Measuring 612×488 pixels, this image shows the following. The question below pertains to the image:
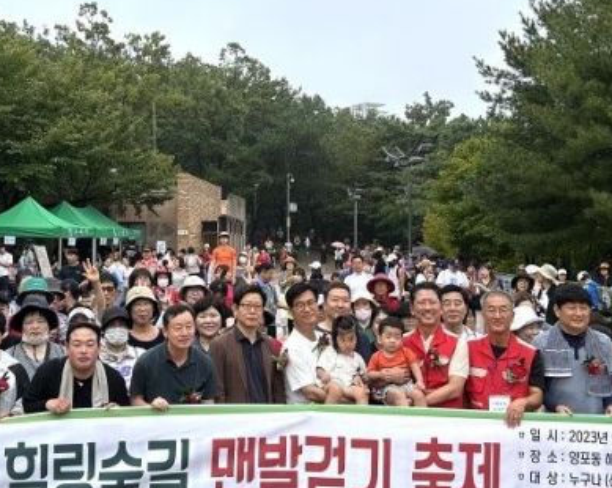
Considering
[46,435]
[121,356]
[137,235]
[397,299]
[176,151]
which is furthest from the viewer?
[176,151]

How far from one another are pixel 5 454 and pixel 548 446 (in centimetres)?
284

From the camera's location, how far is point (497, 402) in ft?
17.1

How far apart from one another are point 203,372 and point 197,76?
226 feet

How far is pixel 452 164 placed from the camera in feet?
143

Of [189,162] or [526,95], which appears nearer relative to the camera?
[526,95]

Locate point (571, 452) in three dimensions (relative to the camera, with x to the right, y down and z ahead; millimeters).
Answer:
(1395, 1091, 5041)

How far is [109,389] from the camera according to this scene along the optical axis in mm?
5068

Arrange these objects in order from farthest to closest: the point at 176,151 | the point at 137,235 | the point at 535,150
1. the point at 176,151
2. the point at 137,235
3. the point at 535,150

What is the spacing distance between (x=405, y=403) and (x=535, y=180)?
17527mm

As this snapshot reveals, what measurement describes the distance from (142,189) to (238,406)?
35.1 meters

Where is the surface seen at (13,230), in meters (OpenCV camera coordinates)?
(-7.25, -0.33, 22.77)

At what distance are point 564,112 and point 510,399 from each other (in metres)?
17.9

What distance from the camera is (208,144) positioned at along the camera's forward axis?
67.2m

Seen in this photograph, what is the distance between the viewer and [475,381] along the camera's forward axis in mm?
5322

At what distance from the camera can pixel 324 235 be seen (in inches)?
2825

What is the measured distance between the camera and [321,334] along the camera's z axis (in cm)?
568

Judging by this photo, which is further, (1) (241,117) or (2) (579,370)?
(1) (241,117)

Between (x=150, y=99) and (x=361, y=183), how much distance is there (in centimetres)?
1865

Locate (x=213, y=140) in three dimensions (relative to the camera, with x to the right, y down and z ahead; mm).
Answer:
(-6781, -7515, 67166)

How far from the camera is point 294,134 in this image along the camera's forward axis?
6713 centimetres

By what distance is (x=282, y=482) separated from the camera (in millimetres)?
4898

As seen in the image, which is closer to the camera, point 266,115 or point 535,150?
point 535,150
